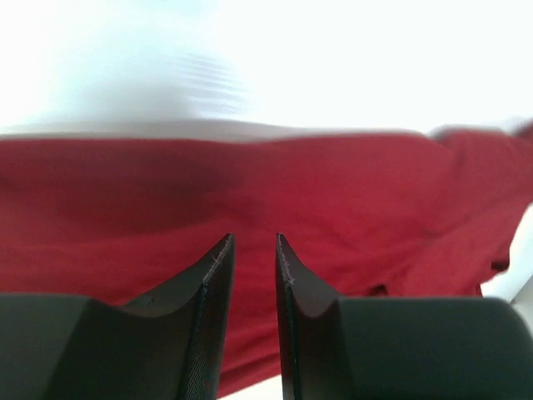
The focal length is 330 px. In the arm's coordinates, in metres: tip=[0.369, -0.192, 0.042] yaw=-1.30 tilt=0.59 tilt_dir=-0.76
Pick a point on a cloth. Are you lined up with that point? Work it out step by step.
Cloth: pixel (393, 212)
Going straight down, the gripper lands at: (232, 213)
Offset right in the image: about 0.118 m
Offset up in the image: about -0.036 m
Image right, in the arm's axes = (cos(yaw), sin(yaw)) = (cos(-1.30), sin(-1.30)) = (0.267, -0.964)
Image up, in the arm's axes = (-sin(yaw), cos(yaw)) = (0.964, 0.267)
Move = offset right * image right + offset up * image up = 0.118 * (0.267, -0.964) + (-0.036) * (0.964, 0.267) = (-0.003, -0.123) m
New position = tip + move = (0.369, -0.192) + (-0.003, -0.123) = (0.366, -0.315) m
Distance to move = sqrt((-0.003)^2 + (-0.123)^2) = 0.123 m
Lined up (within 0.02 m)? 0.123 >= 0.02, so no
